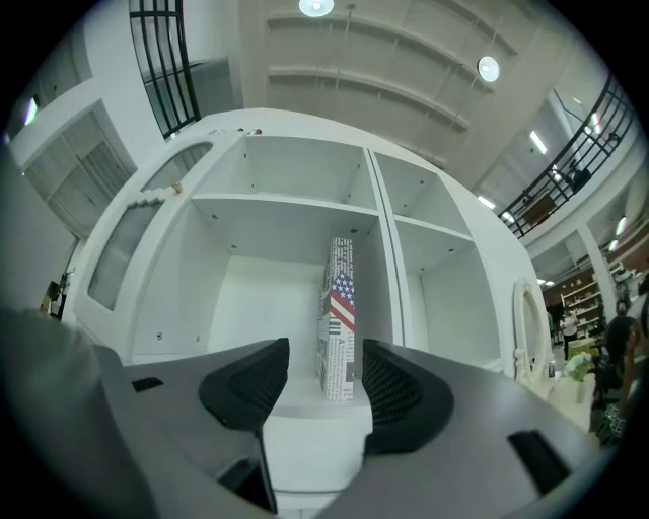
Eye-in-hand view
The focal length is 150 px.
[request] Which is the closer of the two, the book at 337,319 or the point at 238,176? Tell me briefly.
[reply] the book at 337,319
[request] Is the point at 286,123 less than 62 cm away from where the picture was taken? (Y/N)
[reply] N
[request] Estimate the camera's range to the point at 398,242. Tell me briefly.
[reply] 26.2 cm or so.
[request] Of the point at 262,283 and the point at 325,219, is the latter farther from the camera? (Y/N)
[reply] N
